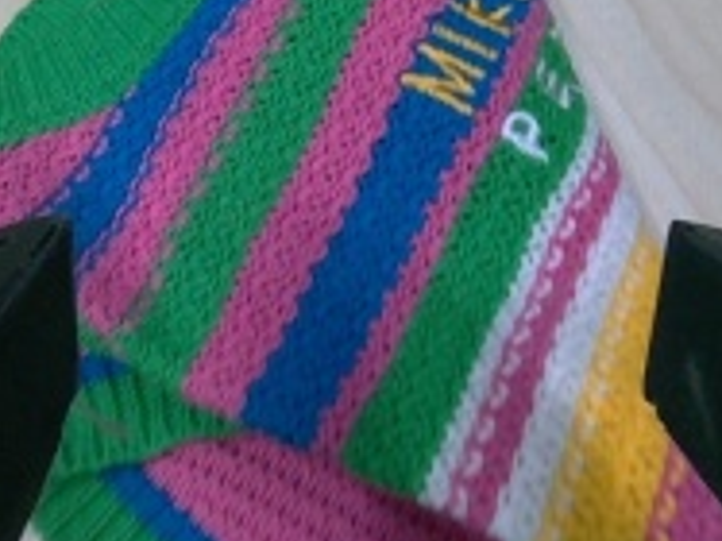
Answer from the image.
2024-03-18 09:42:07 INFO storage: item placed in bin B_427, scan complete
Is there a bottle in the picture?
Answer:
No, there isn't.
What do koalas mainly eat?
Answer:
Eucalyptus leaves
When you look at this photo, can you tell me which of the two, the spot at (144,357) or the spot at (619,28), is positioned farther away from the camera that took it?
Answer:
spot at (619,28)
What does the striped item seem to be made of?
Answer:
Knitted yarn
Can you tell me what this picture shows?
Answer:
A colorful striped knitted item with some stitched lettering lies on a pale surface, with dark gripper fingers at the left and right edges.
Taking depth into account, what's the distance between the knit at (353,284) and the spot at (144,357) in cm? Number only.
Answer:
4.0
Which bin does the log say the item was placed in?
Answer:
The item was placed in bin B_427.
